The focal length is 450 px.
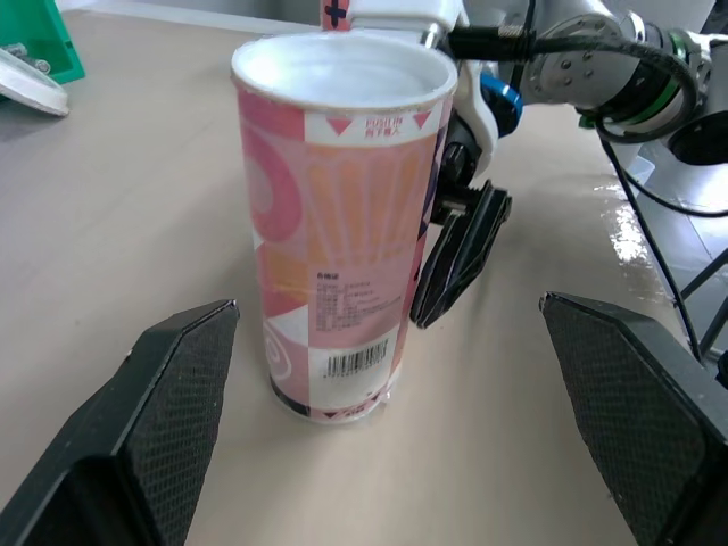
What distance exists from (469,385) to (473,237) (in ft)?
0.230

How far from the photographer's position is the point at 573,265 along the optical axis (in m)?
0.282

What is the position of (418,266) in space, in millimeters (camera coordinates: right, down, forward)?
(19, -2, 163)

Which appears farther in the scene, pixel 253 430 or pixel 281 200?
pixel 253 430

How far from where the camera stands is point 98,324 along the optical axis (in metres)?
0.225

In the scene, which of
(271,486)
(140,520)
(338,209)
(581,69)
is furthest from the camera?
(581,69)

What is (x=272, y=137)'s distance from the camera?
0.381ft

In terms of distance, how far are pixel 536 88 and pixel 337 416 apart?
0.227m

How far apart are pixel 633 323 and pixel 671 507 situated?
0.027 metres

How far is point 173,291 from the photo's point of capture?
245 mm

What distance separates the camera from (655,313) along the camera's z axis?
10.07 inches

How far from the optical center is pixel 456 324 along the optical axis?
23.8 centimetres

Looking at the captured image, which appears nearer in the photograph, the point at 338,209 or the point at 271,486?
the point at 338,209

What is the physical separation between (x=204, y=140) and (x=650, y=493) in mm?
390

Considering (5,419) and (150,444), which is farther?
(5,419)

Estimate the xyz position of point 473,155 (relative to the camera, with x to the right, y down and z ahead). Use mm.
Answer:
(54, -59, 223)

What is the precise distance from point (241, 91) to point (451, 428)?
0.154 metres

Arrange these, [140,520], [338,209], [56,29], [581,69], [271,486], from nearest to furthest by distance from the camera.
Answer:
[140,520] < [338,209] < [271,486] < [581,69] < [56,29]

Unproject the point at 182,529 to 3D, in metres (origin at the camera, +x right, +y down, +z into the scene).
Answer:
(-0.029, 0.040, 0.069)

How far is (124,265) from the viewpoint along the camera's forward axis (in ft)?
0.849

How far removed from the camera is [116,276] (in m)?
0.252

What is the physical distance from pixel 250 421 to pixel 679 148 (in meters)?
0.317

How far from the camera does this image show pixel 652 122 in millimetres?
278
